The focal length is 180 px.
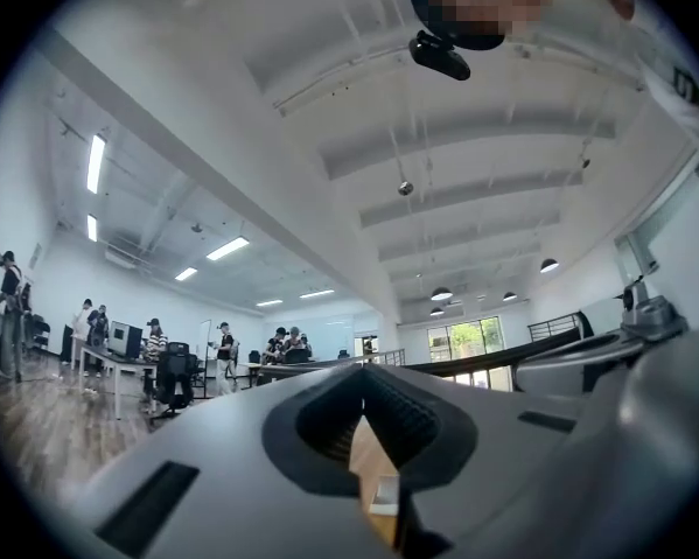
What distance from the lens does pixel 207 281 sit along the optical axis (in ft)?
16.60

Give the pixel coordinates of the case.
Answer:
[384, 493]

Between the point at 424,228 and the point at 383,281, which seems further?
the point at 383,281

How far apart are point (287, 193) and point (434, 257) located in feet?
15.32

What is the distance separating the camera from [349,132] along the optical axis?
1952 millimetres

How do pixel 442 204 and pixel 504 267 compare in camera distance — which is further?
pixel 504 267

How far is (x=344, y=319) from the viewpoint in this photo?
5921 millimetres

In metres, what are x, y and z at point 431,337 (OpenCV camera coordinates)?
(2.964, 2.155, 5.857)

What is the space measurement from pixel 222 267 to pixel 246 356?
11.577 ft

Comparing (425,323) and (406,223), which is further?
(425,323)

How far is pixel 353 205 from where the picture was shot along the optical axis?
11.136 feet

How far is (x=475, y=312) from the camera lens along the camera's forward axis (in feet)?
17.71

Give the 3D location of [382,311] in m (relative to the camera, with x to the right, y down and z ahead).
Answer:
(0.925, 0.903, 4.883)

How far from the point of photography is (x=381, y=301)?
15.097 feet

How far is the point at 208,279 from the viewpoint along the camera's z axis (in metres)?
5.10

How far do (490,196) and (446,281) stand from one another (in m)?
3.79

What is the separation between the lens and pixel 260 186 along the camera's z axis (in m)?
1.26

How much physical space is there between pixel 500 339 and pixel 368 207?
6243 mm
